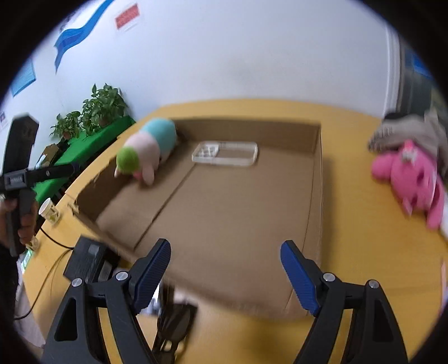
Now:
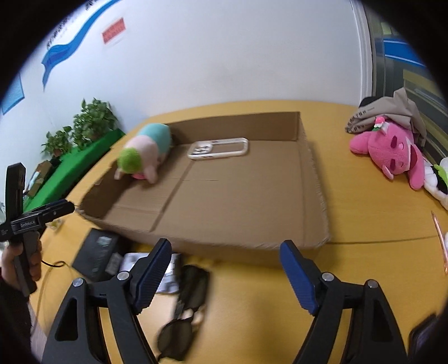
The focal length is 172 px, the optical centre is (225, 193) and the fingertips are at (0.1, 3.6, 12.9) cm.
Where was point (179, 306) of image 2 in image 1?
[160, 336]
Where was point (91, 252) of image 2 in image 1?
[80, 262]
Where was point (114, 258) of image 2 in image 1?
[106, 267]
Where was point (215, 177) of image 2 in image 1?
[217, 187]
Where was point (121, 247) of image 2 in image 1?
[109, 260]
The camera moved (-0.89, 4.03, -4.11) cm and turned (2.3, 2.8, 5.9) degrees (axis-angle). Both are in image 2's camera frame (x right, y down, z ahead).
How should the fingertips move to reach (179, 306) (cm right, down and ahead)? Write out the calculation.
Match in image 1: (160, 336)
Lens distortion: too large to triangulate
Depth by eye ≈ 17.7 cm
Right of the camera ≈ -5.8 cm
Down from the camera ≈ 14.2 cm
From the fingertips = (right, down, depth) − fingertips = (-5.8, 14.2, 17.7) − (0.1, 3.6, 12.9) = (-5.9, 10.6, 4.8) cm
Between the fingers? no
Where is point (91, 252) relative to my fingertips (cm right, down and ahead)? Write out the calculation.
Match in image 1: (80, 262)
Lens distortion: too large to triangulate
Depth by eye ≈ 22.1 cm
Right of the camera ≈ -23.6 cm
Down from the camera ≈ 10.5 cm
From the fingertips = (right, down, depth) − fingertips = (-23.6, 10.5, 22.1) − (0.1, 3.6, 12.9) = (-23.7, 6.9, 9.2) cm
Between the fingers? no
